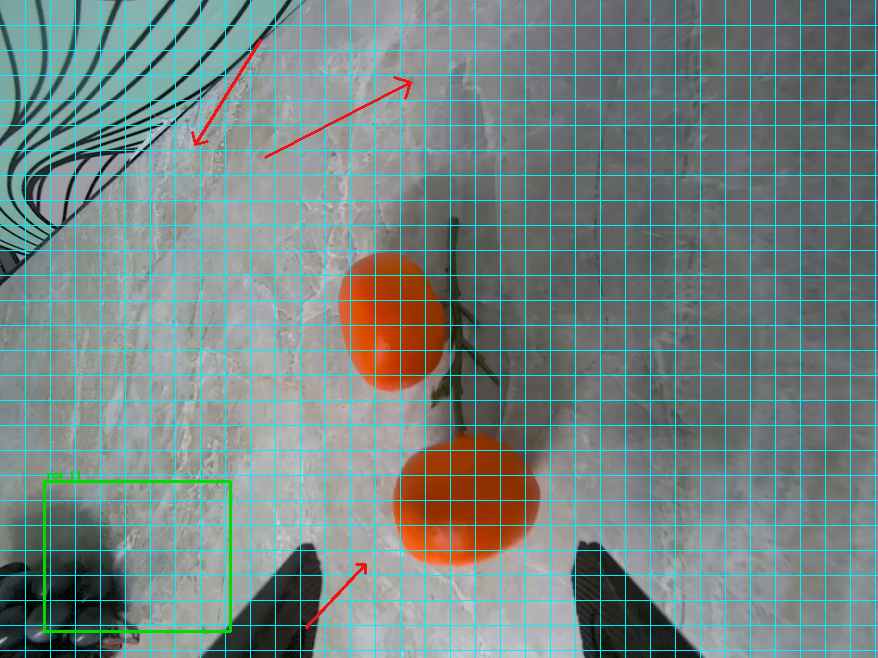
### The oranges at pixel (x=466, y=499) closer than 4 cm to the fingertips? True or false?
True

